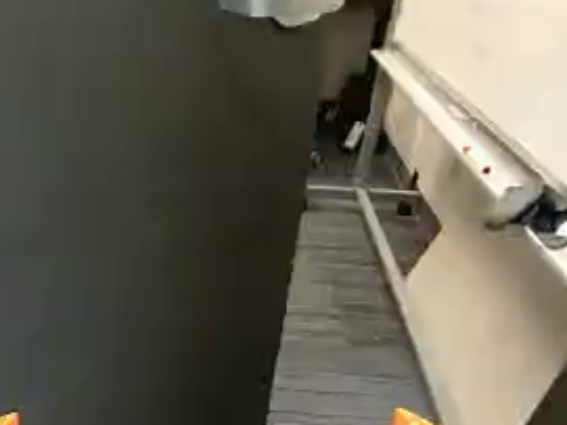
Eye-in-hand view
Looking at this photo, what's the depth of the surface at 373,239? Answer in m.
approx. 2.214 m

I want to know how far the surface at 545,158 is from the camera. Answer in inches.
approx. 40.2 in

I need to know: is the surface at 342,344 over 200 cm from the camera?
no

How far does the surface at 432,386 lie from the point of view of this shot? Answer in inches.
approx. 53.0 in

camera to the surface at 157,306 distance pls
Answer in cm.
approx. 72.0 cm

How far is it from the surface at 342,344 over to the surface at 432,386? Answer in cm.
approx. 31.7 cm

